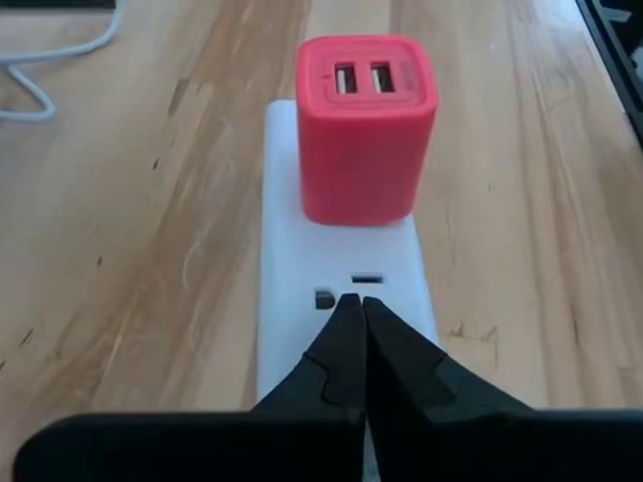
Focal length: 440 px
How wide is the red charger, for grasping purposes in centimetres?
3.0 cm
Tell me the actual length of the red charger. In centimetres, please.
4.9 cm
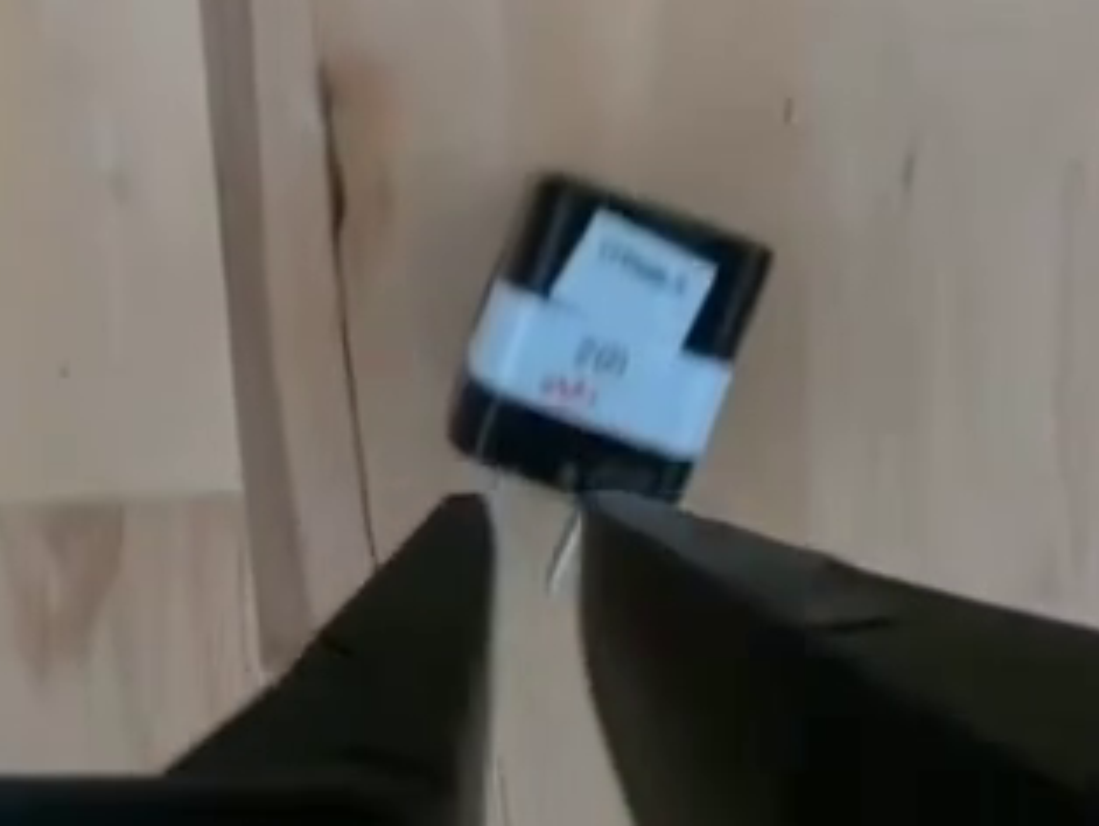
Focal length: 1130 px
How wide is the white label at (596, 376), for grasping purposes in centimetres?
1.3 cm
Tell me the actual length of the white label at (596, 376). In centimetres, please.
3.3 cm
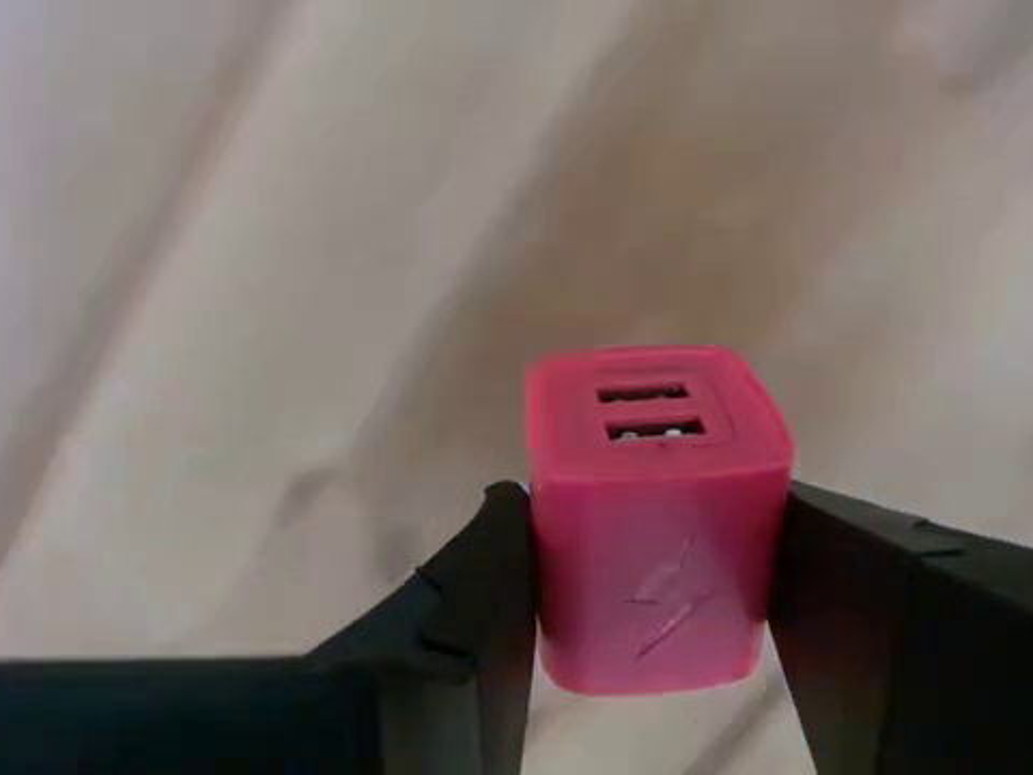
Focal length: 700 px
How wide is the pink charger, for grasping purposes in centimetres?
3.0 cm
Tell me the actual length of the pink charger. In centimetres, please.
4.8 cm
